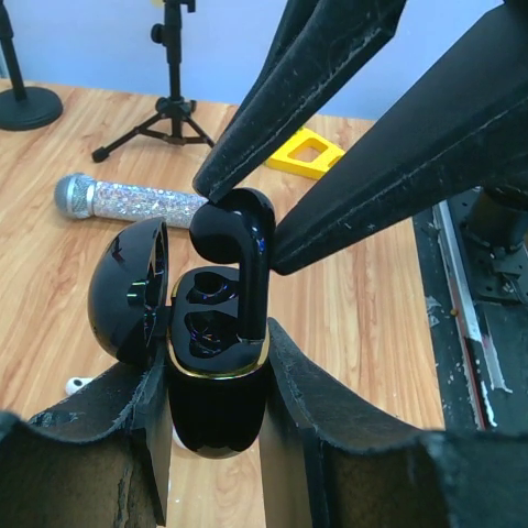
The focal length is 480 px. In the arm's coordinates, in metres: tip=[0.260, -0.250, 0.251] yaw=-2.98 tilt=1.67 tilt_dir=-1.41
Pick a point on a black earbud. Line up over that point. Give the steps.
Black earbud: at (233, 224)
Going straight down, the gripper lands at: (219, 324)
Error right in the image ~ 0.004 m
Error up in the image ~ -0.021 m (as if seen from straight overhead; perspective puts the point's pixel above the landing spot)
Image right, in the arm's axes = (cos(yaw), sin(yaw)) = (cos(-2.98), sin(-2.98)) = (-0.987, -0.161)
Image up, in the arm's axes = (-sin(yaw), cos(yaw)) = (0.161, -0.987)
Move = error right * image right + error up * image up = 0.004 * (-0.987, -0.161) + (-0.021) * (0.161, -0.987) = (-0.007, 0.020) m
New position = tip + move = (0.260, -0.250) + (-0.007, 0.020) = (0.253, -0.230) m
Distance to move = sqrt((-0.007)**2 + 0.020**2) = 0.021 m
Already lined up (within 0.02 m)? 0.021 >= 0.02, so no
